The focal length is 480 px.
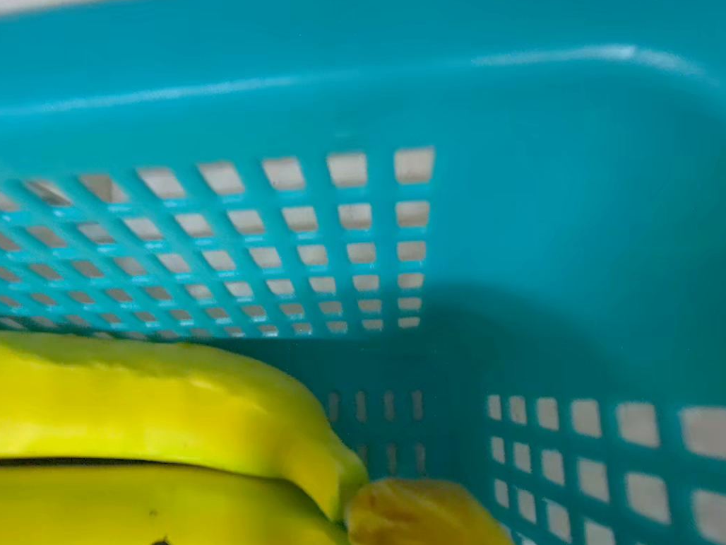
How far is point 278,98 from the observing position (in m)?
0.064

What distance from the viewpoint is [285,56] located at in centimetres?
6.1

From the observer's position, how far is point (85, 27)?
2.56 inches

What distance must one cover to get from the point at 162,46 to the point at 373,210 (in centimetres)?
4.0

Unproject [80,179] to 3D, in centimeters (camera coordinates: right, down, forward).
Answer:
(-4.7, -1.5, 7.7)

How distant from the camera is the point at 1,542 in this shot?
100 millimetres

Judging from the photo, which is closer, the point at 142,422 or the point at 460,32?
the point at 460,32

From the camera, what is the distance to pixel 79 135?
6.7cm

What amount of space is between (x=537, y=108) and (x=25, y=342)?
123 mm

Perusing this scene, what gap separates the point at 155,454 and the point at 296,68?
0.308ft

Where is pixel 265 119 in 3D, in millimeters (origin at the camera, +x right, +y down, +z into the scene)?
(-14, -20, 66)

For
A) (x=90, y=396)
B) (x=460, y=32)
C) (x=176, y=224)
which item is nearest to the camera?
(x=460, y=32)

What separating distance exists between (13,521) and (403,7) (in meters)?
0.127

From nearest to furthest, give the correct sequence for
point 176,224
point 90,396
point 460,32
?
1. point 460,32
2. point 176,224
3. point 90,396

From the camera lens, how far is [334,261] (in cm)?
10.3

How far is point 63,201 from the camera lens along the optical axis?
0.083 m

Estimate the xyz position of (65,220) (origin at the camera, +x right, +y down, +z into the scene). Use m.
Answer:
(-0.054, -0.009, 0.083)

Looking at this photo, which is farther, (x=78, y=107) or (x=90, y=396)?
(x=90, y=396)

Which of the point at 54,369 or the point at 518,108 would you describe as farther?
the point at 54,369

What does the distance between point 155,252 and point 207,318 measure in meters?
0.037

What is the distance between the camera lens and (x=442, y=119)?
67 mm

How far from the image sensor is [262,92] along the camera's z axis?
0.206 ft
